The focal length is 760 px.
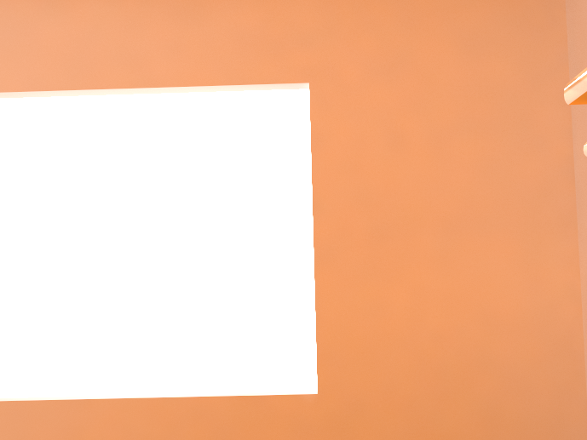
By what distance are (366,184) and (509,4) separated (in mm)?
1023

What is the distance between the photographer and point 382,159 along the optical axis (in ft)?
10.8

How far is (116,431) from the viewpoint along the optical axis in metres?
3.23

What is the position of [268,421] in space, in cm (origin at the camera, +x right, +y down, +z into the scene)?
(-11, 86, 321)

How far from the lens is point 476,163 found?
3294mm

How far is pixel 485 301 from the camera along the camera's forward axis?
3.24 metres

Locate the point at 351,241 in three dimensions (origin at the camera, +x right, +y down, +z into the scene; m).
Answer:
(0.25, 0.09, 3.28)

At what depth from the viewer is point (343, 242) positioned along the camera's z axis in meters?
3.28

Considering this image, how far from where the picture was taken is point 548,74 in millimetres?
3321

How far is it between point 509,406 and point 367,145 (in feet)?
4.18

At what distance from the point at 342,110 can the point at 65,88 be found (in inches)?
48.7

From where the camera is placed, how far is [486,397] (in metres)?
3.20

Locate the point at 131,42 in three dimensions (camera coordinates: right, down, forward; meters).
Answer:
(-0.72, -0.79, 3.39)

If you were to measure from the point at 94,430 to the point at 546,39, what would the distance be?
2.60 m

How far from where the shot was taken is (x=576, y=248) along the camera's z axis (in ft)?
10.6

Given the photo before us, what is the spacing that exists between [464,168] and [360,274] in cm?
65

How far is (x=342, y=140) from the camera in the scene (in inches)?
131

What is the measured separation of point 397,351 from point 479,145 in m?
0.96
